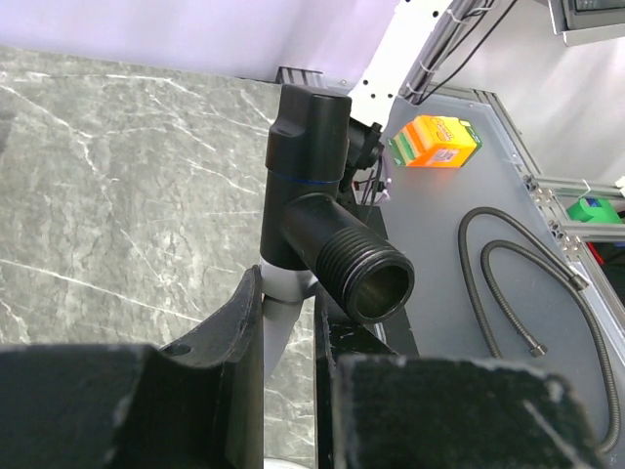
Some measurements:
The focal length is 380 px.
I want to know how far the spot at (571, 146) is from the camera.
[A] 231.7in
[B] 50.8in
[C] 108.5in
B
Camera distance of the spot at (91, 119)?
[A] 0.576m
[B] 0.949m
A
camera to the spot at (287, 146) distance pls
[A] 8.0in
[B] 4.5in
B
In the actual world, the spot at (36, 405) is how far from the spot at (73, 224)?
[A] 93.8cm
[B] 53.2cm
B
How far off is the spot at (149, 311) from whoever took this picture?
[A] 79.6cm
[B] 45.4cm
B
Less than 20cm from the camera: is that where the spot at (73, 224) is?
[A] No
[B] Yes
A
